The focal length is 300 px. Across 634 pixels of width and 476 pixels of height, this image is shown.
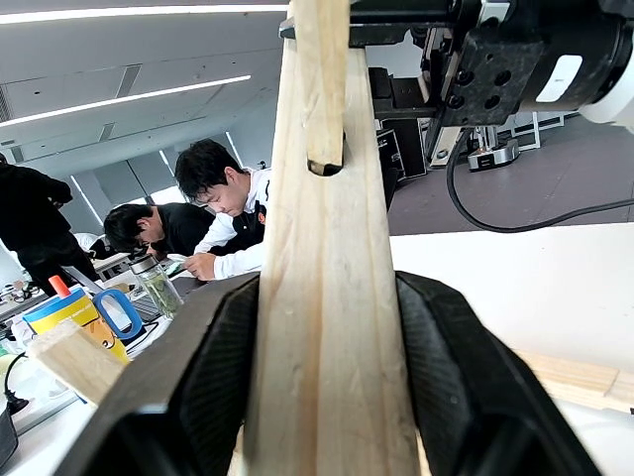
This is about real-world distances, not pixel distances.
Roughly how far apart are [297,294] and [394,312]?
2.6 cm

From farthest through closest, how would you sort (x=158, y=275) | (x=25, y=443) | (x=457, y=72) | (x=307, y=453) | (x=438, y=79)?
(x=158, y=275), (x=25, y=443), (x=438, y=79), (x=457, y=72), (x=307, y=453)

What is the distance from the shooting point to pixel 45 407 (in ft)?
1.870

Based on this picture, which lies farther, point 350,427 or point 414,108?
point 414,108

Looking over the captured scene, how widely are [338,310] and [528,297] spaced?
406mm

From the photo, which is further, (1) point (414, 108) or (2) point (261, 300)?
(1) point (414, 108)

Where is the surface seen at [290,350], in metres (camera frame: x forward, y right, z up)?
(0.074, -0.008, -0.022)

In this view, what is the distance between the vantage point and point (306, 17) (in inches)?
2.82

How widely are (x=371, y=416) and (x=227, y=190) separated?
1.090 metres

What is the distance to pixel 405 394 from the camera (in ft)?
0.230

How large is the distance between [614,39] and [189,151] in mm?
1089

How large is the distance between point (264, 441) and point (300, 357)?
0.019m

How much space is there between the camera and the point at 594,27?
0.416 ft

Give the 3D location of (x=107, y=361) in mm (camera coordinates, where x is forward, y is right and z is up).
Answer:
(123, -89, -42)

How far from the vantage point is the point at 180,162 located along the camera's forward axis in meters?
1.008

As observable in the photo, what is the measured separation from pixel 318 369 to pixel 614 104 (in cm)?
19.1

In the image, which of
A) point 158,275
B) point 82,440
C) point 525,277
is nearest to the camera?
point 82,440

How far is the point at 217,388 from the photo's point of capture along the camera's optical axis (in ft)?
0.200

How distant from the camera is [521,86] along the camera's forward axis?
13.1 cm

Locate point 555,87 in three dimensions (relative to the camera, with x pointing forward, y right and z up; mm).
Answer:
(142, 110, 82)

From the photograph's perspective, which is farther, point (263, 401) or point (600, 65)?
point (600, 65)

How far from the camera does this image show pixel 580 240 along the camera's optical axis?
45.8 cm

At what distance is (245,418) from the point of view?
0.232 feet
